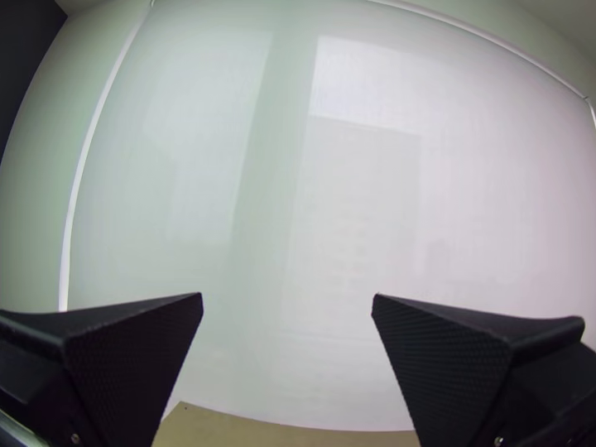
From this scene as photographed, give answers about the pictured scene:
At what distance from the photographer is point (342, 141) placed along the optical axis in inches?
24.55

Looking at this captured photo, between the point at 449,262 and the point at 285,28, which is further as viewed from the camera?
the point at 285,28

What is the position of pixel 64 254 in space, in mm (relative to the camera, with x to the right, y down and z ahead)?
(-640, 84, 588)

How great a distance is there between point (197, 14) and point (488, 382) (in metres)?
1.017

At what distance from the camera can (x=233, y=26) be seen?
2.214ft

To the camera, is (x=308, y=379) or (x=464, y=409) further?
(x=308, y=379)

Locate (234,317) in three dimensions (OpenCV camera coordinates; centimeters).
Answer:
(-13.1, 19.7, 56.6)

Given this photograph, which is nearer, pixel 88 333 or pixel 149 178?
pixel 88 333

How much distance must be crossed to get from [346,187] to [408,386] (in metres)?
0.552

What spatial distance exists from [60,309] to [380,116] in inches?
38.97

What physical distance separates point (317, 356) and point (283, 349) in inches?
2.87

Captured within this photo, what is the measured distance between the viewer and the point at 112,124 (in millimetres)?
635

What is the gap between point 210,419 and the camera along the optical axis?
0.485 m

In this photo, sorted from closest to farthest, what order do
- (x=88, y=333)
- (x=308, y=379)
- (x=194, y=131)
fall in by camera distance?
(x=88, y=333), (x=308, y=379), (x=194, y=131)

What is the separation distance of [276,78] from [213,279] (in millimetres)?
501

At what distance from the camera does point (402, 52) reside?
661 millimetres

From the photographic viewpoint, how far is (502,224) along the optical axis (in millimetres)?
600

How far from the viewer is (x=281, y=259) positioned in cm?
58.5

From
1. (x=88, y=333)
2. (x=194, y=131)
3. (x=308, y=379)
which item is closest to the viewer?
(x=88, y=333)

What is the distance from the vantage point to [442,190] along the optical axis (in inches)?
24.01

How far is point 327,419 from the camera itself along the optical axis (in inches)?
20.89

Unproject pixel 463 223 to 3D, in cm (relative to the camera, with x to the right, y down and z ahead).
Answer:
(39.4, -0.2, 60.0)
